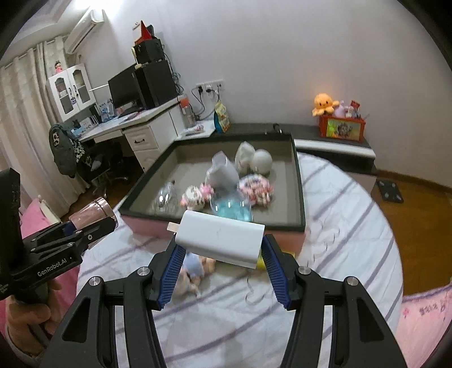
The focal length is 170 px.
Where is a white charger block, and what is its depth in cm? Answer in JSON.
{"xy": [234, 242], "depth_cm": 9.2}
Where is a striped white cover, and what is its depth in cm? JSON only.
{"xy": [215, 330], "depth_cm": 14.9}
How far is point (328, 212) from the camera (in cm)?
23.0
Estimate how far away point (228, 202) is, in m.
0.266
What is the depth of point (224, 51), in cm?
97.7
